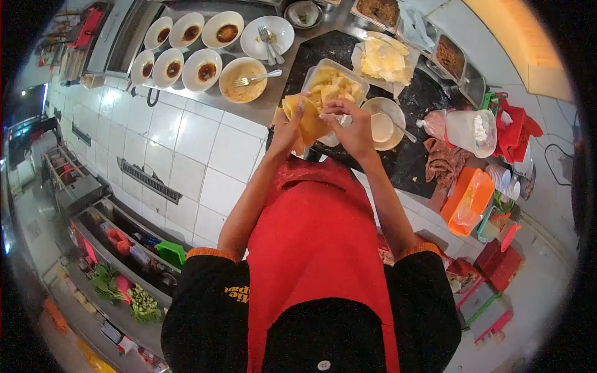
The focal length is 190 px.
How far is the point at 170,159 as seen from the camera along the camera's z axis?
5.019 ft

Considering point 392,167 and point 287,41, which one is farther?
point 392,167

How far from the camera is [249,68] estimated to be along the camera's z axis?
53.3 centimetres

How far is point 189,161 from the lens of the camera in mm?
1543

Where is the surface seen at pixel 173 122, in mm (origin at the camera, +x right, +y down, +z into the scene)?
(-1129, -603, 1451)

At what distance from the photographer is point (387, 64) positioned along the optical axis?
0.449 meters

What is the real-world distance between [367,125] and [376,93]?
1.038 ft

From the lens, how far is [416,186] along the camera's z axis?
660mm

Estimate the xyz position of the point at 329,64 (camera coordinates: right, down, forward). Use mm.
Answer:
(106, -376, 492)

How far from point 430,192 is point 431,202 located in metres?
0.056

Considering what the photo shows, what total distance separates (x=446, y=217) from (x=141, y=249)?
2418 mm

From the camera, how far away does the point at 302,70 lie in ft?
1.746

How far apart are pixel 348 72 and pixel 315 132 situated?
26.2 centimetres

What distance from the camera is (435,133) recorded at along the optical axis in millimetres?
539

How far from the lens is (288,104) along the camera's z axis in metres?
0.383

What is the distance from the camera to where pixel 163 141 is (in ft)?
4.819

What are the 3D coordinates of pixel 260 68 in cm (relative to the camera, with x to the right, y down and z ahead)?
(-10.8, -37.0, 51.0)

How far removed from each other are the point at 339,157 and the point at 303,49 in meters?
0.395

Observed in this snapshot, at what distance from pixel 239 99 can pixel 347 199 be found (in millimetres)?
448
